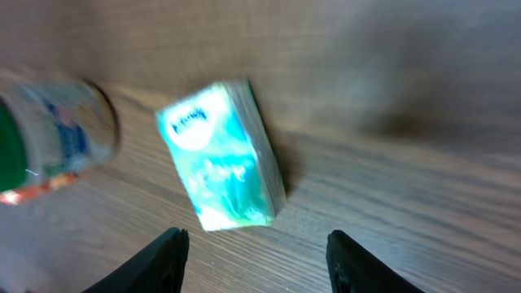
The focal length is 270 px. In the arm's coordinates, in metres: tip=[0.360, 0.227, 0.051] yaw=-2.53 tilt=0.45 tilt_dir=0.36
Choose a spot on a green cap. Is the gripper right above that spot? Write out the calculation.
Green cap: at (13, 161)
Going straight down, the gripper lands at: (304, 178)
Gap right in the picture ~ -0.148 m
Gap up in the picture ~ 0.007 m
Picture right, in the arm's axes = (cos(yaw), sin(yaw)) = (cos(-2.53), sin(-2.53)) = (-0.819, -0.574)
Picture up, in the arm's axes = (-sin(yaw), cos(yaw)) = (0.574, -0.819)
Move = gap right * picture right + gap up * picture up = -0.148 * (-0.819, -0.574) + 0.007 * (0.574, -0.819) = (0.125, 0.079) m
Target = tip + move = (0.360, 0.227) + (0.125, 0.079) = (0.485, 0.306) m
Distance to move = sqrt(0.125**2 + 0.079**2) = 0.148 m
Lined up (within 0.02 m)? 0.148 >= 0.02, so no
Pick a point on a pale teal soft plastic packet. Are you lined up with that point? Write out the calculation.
Pale teal soft plastic packet: at (207, 137)
Going straight down, the gripper lands at: (304, 178)
Gap right in the picture ~ -0.042 m
Gap up in the picture ~ 0.025 m
Picture right, in the arm's axes = (cos(yaw), sin(yaw)) = (cos(-2.53), sin(-2.53)) = (-0.819, -0.574)
Picture up, in the arm's axes = (-sin(yaw), cos(yaw)) = (0.574, -0.819)
Move = gap right * picture right + gap up * picture up = -0.042 * (-0.819, -0.574) + 0.025 * (0.574, -0.819) = (0.049, 0.004) m
Target = tip + move = (0.360, 0.227) + (0.049, 0.004) = (0.409, 0.231) m
Distance to move = sqrt(0.049**2 + 0.004**2) = 0.049 m
Lined up (within 0.02 m)? 0.049 >= 0.02, so no
